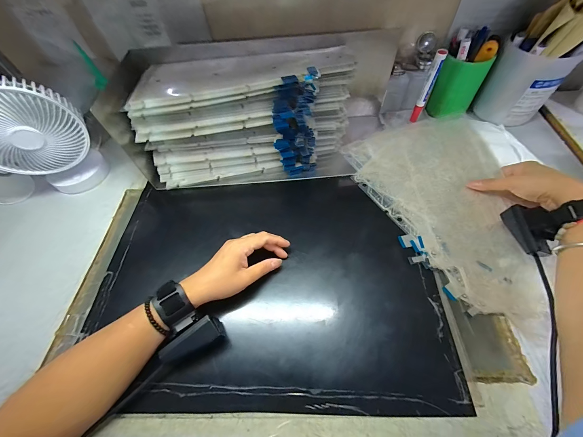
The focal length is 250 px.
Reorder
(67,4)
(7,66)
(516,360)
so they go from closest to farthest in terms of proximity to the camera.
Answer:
(516,360) → (67,4) → (7,66)

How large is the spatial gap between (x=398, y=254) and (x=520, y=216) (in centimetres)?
16.5

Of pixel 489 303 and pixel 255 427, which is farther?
pixel 489 303

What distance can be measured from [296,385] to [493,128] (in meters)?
0.574

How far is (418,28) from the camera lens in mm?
500

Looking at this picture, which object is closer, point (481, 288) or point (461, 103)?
point (481, 288)

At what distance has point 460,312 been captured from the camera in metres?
0.333

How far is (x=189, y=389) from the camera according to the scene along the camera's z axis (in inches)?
11.83

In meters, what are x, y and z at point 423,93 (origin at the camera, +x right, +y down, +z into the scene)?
(0.251, -0.237, 0.474)

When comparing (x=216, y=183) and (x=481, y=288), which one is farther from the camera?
(x=216, y=183)

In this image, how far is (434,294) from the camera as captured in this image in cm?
34.7

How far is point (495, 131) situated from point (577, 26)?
0.165 meters

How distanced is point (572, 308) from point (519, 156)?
31.0cm

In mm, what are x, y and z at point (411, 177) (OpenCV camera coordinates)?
(219, -75, 455)

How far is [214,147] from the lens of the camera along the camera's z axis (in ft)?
1.495

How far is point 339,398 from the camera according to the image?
0.289 metres

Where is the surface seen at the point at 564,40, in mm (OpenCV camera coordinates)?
(424, -276, 388)

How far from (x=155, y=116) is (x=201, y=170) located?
11.8cm

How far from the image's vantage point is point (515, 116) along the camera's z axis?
49.7 cm

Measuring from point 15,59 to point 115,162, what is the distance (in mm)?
327

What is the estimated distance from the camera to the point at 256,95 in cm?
37.6

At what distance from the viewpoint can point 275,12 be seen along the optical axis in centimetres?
45.1

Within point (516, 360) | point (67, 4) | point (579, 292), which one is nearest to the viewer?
point (579, 292)
